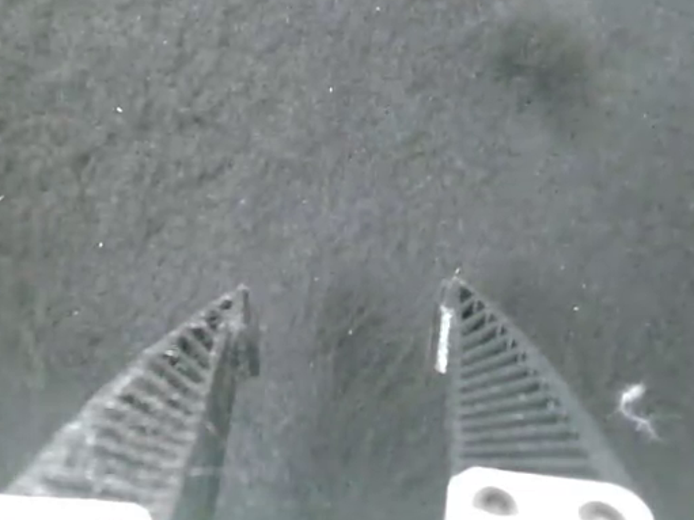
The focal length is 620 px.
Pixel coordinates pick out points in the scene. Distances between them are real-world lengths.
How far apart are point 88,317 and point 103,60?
69mm

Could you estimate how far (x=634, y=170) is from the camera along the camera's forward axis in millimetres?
171

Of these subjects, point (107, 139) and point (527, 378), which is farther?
point (107, 139)

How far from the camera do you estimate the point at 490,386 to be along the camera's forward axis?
10.5 centimetres

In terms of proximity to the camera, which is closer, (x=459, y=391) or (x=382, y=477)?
(x=459, y=391)

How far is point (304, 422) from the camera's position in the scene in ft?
0.498

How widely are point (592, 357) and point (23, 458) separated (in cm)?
14.1

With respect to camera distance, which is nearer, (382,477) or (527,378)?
(527,378)

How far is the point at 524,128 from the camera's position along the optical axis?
0.170 meters

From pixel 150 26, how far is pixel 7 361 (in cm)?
9.6

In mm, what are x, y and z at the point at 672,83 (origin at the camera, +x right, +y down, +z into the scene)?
(91, -50, 177)

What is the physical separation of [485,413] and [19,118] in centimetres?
13.7

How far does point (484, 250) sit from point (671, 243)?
5.0 cm

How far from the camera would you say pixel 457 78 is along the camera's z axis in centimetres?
17.1

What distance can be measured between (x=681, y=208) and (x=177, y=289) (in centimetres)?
13.5

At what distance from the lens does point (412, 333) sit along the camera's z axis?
6.21 inches

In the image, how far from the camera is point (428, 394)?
0.156 metres

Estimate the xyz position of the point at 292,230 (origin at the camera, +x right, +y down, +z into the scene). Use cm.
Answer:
(-1.4, -0.8, 15.9)

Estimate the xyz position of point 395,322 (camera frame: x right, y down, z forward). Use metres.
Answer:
(0.012, 0.016, 0.158)

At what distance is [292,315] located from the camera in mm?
156

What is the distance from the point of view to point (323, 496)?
15.0cm
